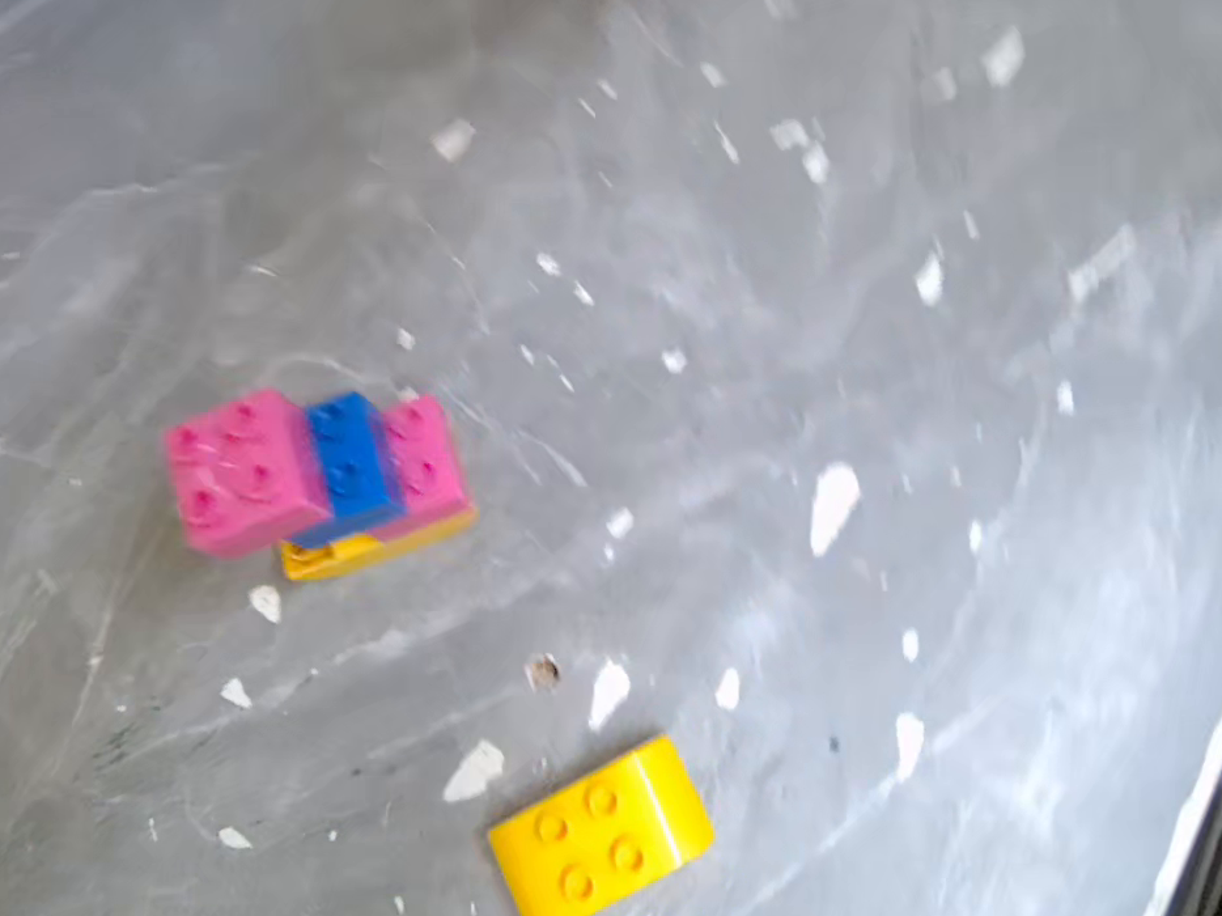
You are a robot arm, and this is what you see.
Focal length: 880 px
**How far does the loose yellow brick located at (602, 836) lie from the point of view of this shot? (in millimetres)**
255 millimetres

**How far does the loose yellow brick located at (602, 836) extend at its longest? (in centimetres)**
6.2 centimetres

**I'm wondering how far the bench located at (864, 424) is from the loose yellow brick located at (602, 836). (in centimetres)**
14.6 centimetres

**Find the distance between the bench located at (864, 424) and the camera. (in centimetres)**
28.3 centimetres

